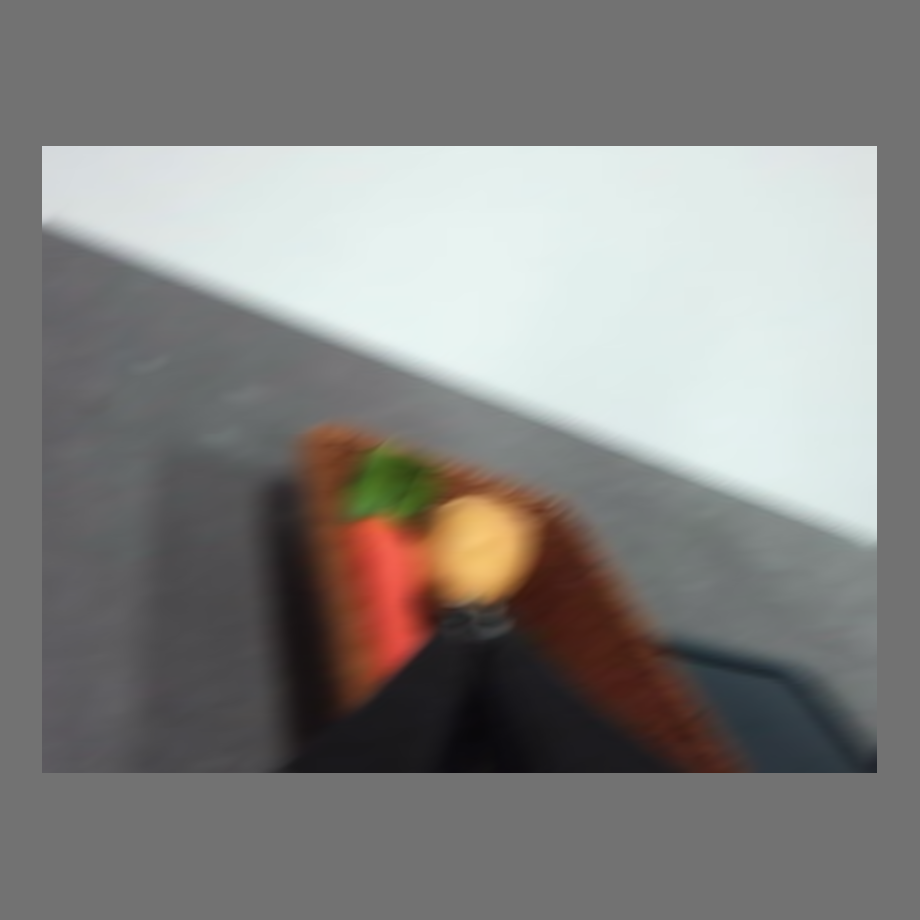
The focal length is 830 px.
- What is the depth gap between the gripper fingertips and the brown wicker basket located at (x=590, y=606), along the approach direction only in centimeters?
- 30.8 cm
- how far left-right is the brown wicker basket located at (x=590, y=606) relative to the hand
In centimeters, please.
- 6.6 cm right
